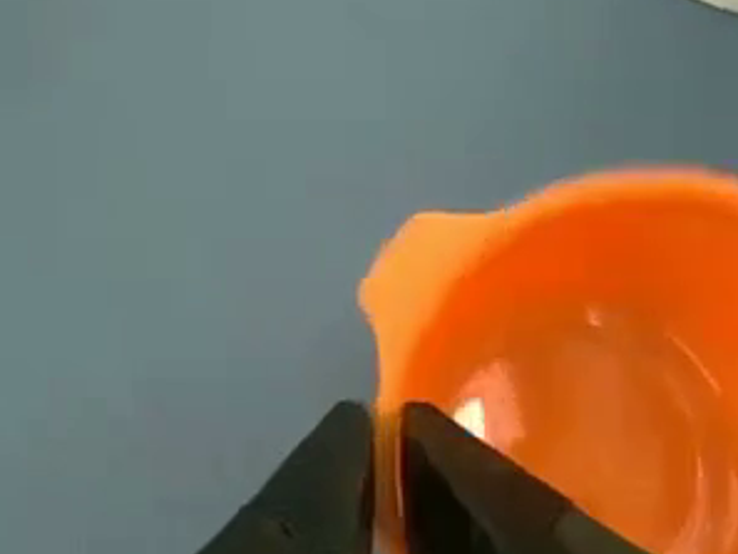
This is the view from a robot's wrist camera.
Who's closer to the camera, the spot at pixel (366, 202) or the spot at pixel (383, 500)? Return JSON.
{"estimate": "spot at pixel (383, 500)"}
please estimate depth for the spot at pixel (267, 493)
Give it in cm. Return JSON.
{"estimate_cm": 7.6}
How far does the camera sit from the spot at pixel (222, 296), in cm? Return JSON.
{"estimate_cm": 15.5}
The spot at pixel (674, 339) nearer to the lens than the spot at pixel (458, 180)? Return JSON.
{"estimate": true}
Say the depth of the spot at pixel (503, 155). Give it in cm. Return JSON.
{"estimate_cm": 17.3}
